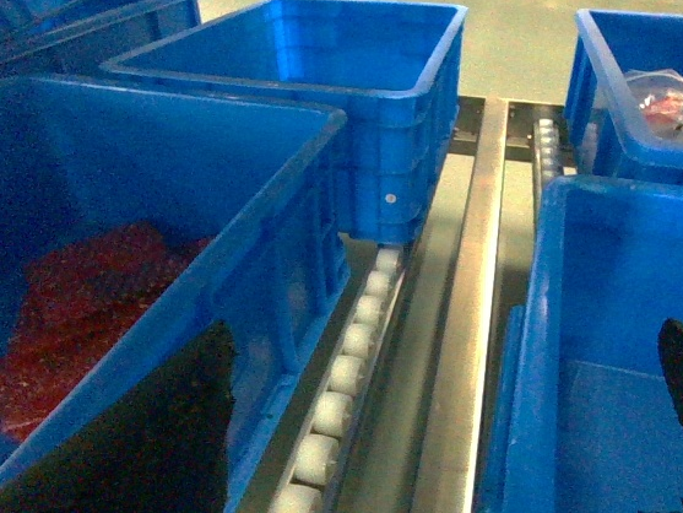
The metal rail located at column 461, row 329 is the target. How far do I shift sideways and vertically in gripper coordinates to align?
Right: 40 mm; down: 210 mm

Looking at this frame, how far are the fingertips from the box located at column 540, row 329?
Approx. 125 mm

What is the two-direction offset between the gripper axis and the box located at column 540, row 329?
Right: 50 mm; down: 75 mm

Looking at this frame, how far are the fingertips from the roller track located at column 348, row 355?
Approx. 337 mm

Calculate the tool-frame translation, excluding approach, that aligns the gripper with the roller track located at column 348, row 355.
Left: 55 mm; down: 236 mm

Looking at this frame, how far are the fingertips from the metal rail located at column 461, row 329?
Approx. 318 mm

